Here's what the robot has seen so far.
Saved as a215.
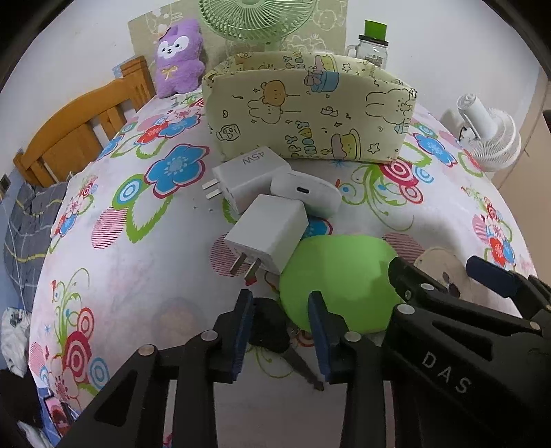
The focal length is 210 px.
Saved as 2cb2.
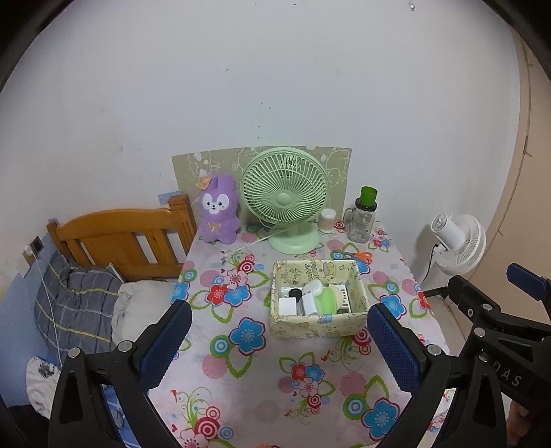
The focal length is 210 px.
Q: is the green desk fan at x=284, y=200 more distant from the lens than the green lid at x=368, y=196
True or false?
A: false
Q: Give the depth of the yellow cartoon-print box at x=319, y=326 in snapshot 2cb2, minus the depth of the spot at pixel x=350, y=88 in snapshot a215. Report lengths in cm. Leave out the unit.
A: 25.3
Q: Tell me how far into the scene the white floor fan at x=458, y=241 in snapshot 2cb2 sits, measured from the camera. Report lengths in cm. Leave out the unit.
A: 65.5
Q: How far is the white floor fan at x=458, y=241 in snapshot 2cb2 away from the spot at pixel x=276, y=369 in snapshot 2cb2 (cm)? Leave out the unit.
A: 85.8
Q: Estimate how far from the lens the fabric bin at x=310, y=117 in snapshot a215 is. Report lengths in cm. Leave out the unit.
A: 16.4
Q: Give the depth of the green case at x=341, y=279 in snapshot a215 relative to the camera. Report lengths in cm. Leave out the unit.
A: 13.6
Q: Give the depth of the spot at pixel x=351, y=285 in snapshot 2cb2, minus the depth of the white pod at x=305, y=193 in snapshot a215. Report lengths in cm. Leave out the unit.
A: 34.3
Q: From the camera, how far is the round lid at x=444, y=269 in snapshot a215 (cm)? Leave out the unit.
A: 12.9
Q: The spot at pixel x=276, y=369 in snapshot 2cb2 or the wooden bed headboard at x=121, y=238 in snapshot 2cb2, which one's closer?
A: spot at pixel x=276, y=369 in snapshot 2cb2
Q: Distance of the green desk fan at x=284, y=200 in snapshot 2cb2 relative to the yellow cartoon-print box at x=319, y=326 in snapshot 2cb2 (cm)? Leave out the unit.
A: 29.0
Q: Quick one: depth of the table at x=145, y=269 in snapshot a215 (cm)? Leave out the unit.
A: 15.2
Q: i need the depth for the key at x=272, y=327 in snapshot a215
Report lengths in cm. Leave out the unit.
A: 12.0
